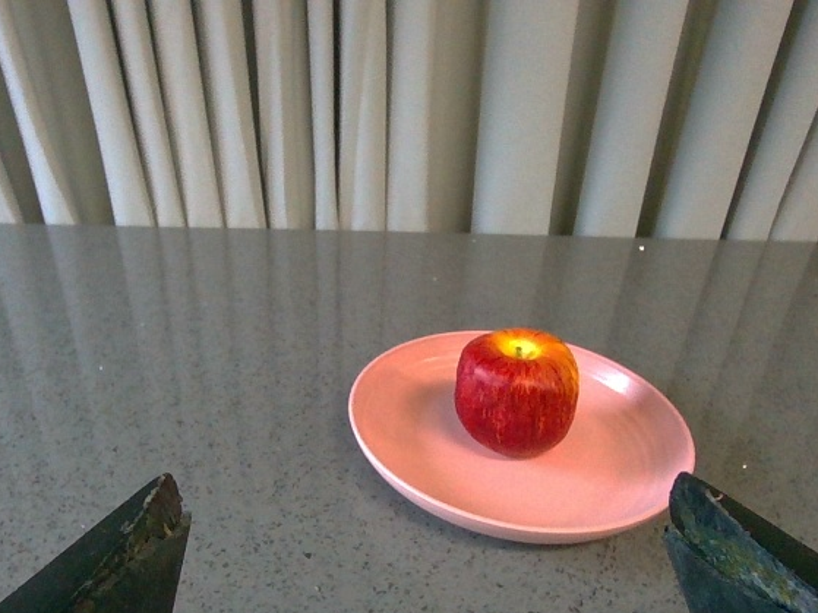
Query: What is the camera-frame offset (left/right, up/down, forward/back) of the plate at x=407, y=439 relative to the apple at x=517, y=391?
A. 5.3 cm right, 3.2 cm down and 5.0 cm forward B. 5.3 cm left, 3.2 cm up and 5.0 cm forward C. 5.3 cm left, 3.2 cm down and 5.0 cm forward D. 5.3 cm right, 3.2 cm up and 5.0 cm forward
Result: C.
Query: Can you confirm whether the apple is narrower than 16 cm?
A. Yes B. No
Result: A.
